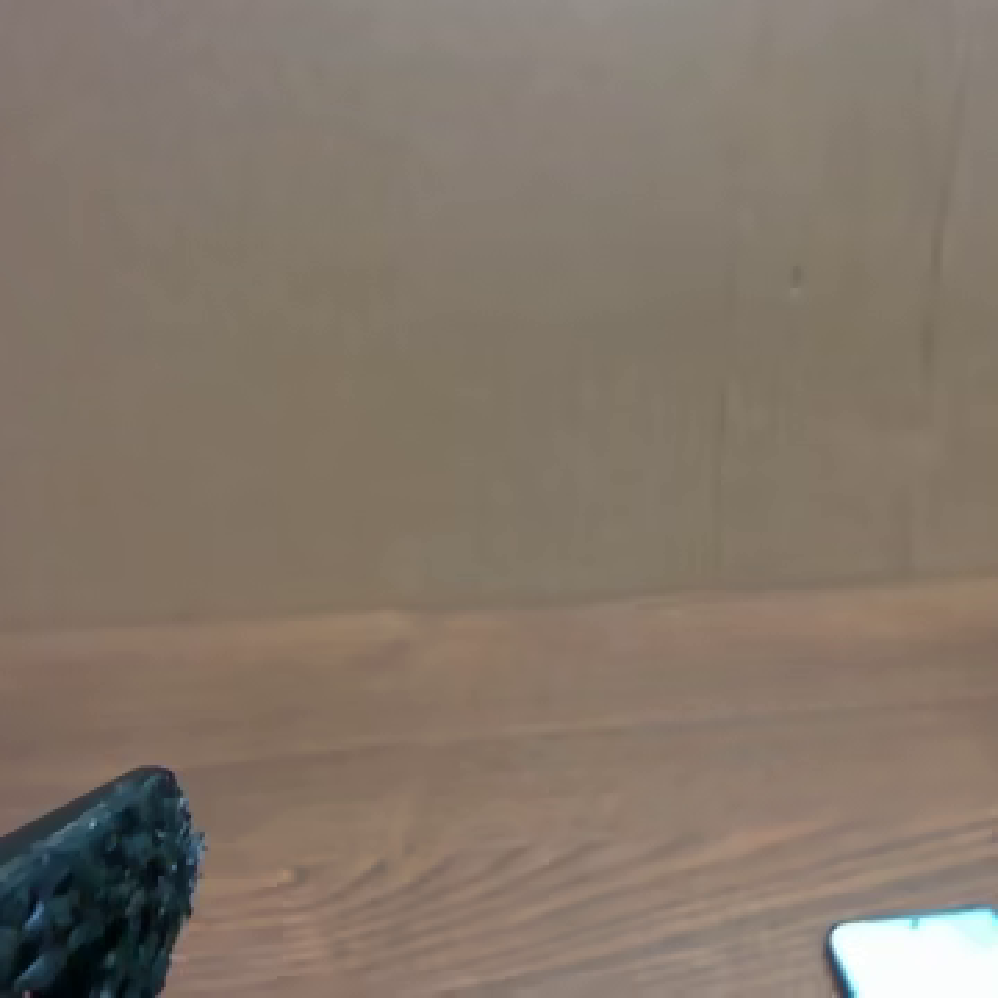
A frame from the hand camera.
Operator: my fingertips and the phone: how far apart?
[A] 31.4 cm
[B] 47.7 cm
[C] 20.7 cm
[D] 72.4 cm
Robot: A
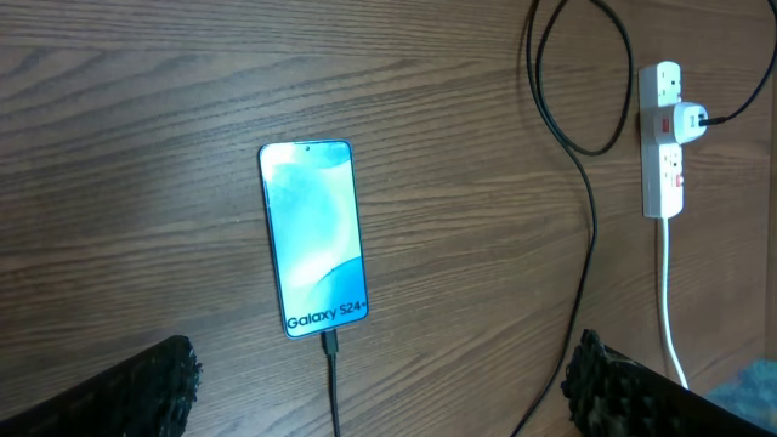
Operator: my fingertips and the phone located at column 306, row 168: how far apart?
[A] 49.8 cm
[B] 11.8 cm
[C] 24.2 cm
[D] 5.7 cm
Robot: C
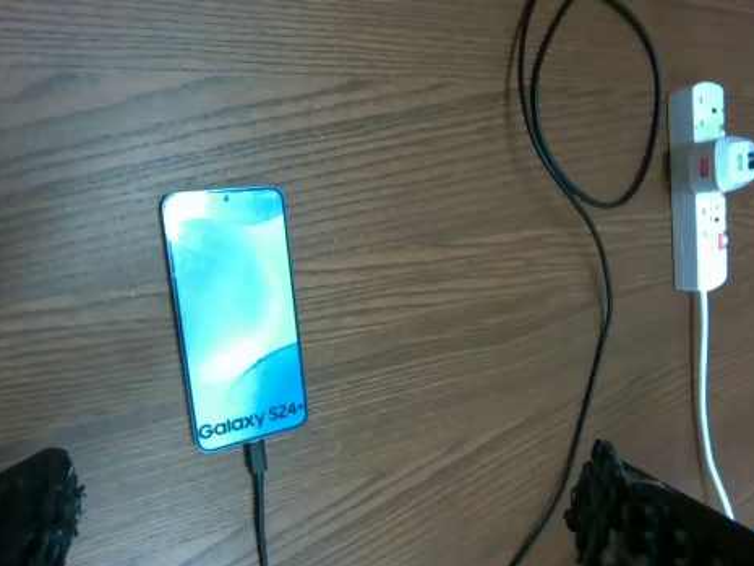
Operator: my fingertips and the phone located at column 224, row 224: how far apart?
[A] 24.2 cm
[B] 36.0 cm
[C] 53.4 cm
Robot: A
